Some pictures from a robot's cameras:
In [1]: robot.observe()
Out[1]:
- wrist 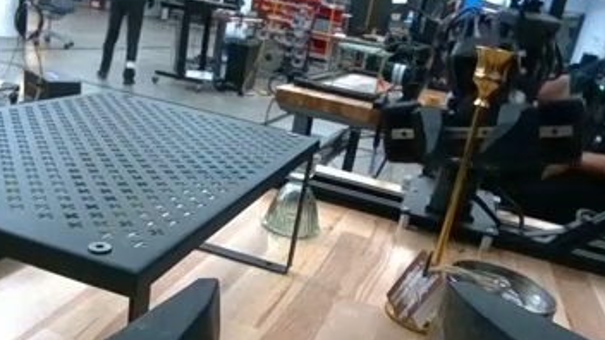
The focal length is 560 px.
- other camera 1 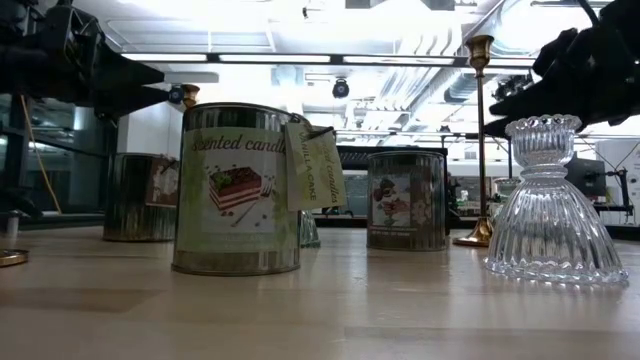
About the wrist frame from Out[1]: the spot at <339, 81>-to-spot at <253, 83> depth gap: 272.9 centimeters
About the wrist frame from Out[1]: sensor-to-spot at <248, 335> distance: 43.0 centimeters
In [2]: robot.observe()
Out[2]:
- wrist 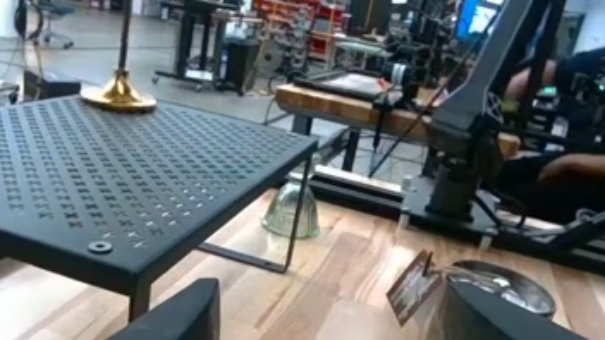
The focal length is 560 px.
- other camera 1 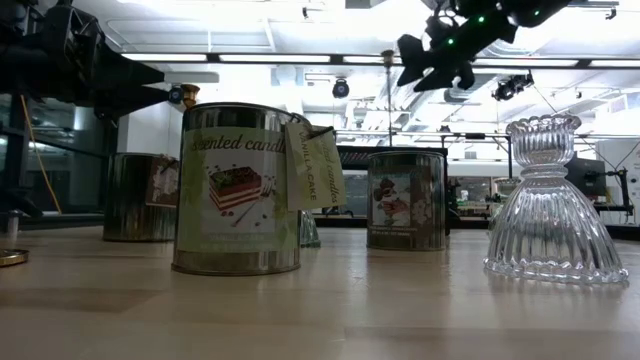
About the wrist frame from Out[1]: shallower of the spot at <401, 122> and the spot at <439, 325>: the spot at <439, 325>
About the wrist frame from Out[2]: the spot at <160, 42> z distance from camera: 484.9 centimeters
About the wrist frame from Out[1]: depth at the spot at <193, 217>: 28.4 centimeters
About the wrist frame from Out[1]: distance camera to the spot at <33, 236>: 22.8 centimeters
